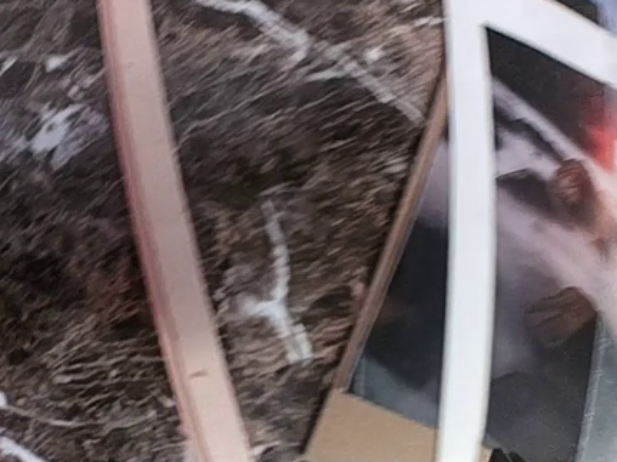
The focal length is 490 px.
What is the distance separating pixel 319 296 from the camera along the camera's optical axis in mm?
210

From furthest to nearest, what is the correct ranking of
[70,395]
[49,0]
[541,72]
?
1. [541,72]
2. [49,0]
3. [70,395]

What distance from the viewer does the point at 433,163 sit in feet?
0.791

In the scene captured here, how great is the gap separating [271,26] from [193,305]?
0.137 metres

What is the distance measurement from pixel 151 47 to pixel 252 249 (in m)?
0.096

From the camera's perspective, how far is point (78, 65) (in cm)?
19.2

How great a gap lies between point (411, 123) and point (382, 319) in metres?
0.099

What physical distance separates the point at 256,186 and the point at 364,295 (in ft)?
0.221

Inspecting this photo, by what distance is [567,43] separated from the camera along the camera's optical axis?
299mm

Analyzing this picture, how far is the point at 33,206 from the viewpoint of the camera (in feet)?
0.579

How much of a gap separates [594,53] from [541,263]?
0.182 metres

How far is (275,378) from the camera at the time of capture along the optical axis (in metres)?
0.198

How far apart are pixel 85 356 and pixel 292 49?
16.7 centimetres

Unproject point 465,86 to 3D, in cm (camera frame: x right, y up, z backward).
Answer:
(8.8, 8.0, -25.6)

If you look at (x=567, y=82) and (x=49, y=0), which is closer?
(x=49, y=0)

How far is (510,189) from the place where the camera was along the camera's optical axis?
0.254 m

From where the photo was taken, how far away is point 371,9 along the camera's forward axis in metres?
0.248

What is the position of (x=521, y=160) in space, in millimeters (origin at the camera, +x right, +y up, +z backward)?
(122, 40, -260)

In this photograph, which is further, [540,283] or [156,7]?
[540,283]

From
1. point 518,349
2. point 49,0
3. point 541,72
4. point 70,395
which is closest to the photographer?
point 70,395

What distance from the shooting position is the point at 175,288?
0.186 meters

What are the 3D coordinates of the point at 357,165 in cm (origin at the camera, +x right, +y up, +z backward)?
(2.3, 3.1, -22.7)

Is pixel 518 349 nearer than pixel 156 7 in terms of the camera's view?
No
